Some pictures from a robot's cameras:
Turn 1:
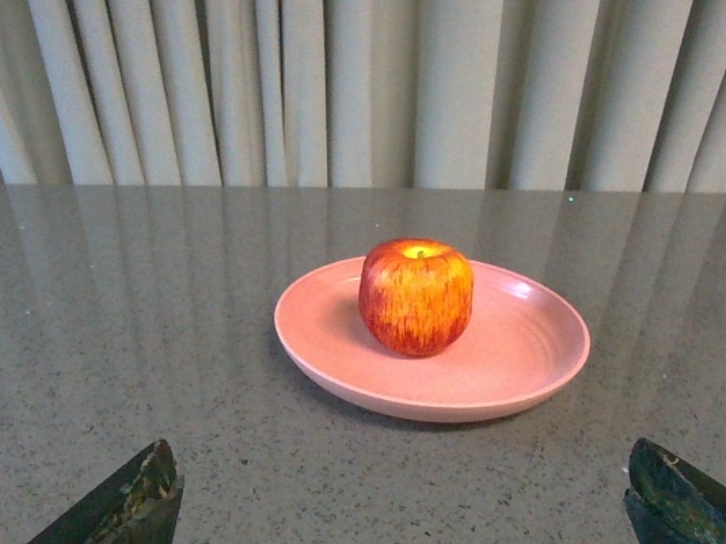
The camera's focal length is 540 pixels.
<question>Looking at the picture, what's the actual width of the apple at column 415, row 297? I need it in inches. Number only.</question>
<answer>3</answer>
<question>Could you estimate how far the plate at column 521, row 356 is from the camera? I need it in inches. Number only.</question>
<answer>13</answer>
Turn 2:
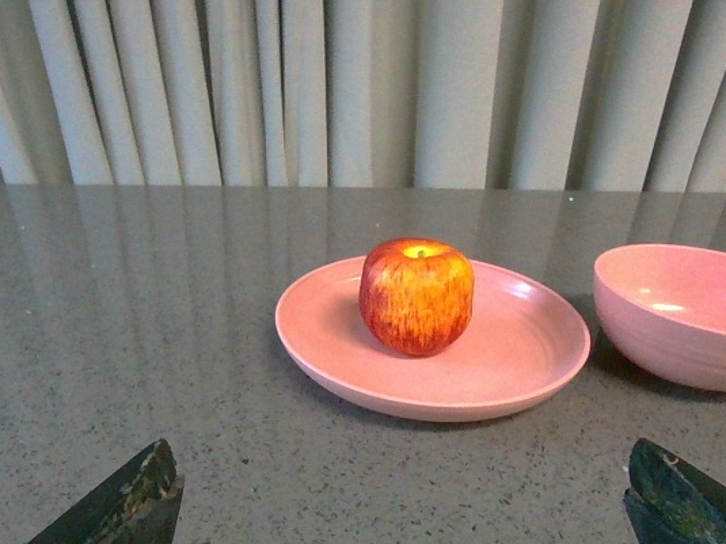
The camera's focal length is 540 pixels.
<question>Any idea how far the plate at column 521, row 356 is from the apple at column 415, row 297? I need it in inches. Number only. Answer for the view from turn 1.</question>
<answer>3</answer>
